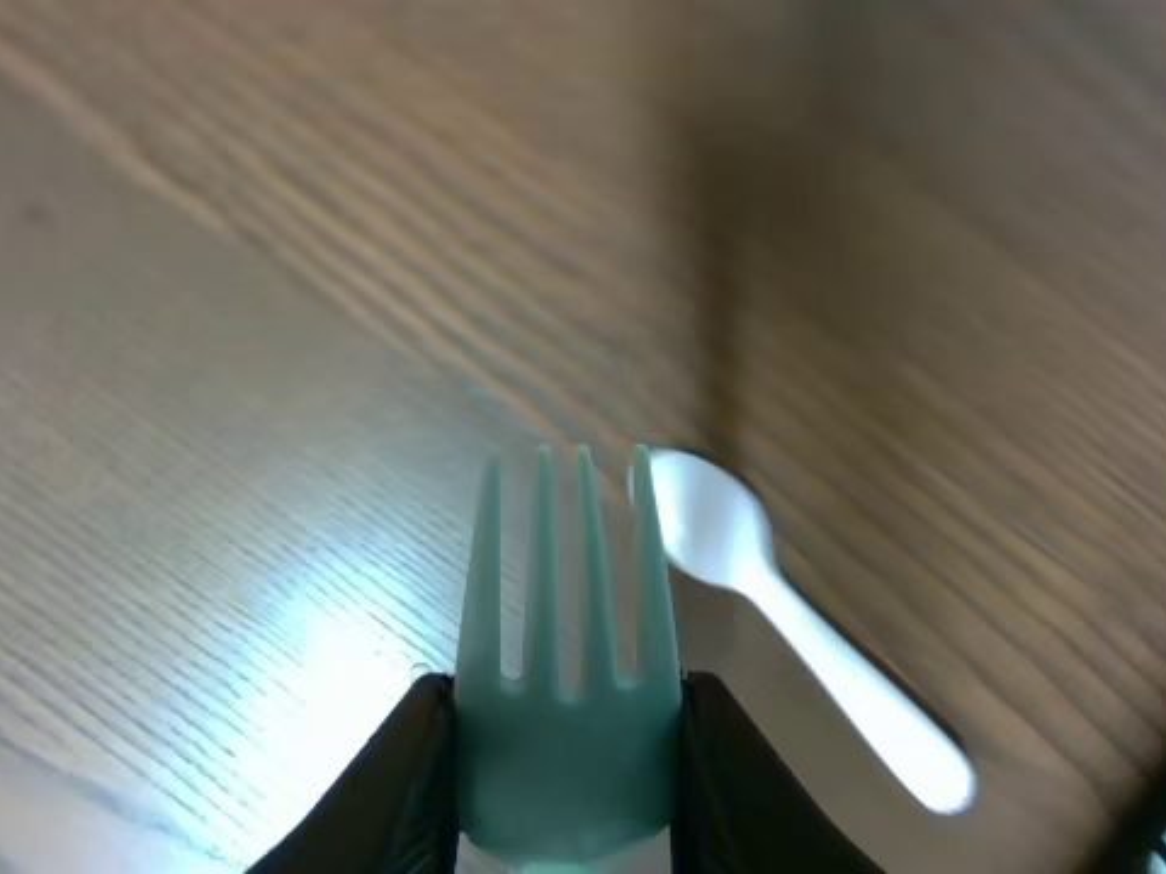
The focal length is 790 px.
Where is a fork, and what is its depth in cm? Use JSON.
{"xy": [564, 748], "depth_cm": 8.4}
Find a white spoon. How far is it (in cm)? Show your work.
Pixel: (715, 523)
Edges: (652, 468), (973, 789)
Apparent size = √((973 − 652)² + (789 − 468)²) = 454 px
Real size ≈ 16.3 cm
Distance from the camera = focal length × real size / apparent size = 790 × 16.3 / 454 = 28.4 cm
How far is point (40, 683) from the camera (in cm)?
27.2
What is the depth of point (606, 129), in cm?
25.7
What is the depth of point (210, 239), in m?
0.259
